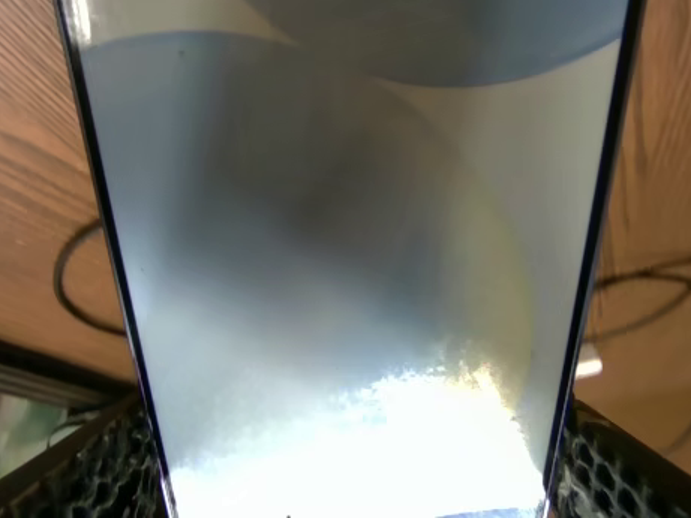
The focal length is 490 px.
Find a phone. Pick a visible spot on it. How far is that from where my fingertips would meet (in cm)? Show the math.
Where the fingertips would meet: at (359, 421), depth: about 9.5 cm
Phone: at (351, 129), depth: about 6.6 cm
Forward = object depth - fingertip depth = 6.6 - 9.5 = -2.9 cm
Right of the fingertips: about -0.1 cm
Down from the fingertips: about -5.0 cm
Total distance = sqrt(forward^2 + right^2 + down^2) = sqrt((-2.9)^2 + (-0.1)^2 + (-5.0)^2) = 5.8 cm
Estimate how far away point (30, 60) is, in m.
0.188
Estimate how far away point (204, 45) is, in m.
0.062
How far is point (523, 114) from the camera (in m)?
0.066
